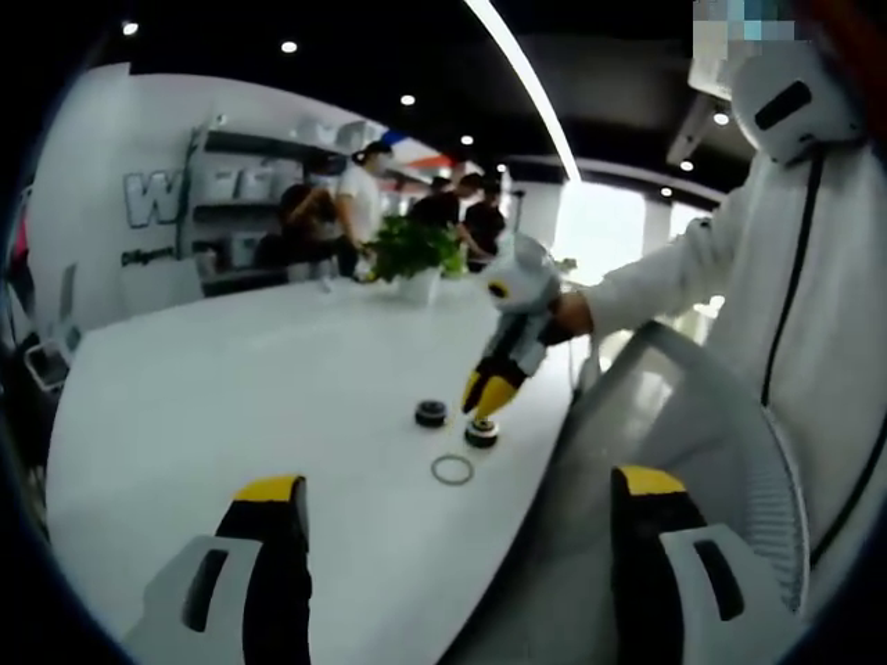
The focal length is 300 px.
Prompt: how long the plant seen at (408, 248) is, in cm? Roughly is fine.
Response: 28 centimeters

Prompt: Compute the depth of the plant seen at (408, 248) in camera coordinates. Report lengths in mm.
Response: 930 millimeters

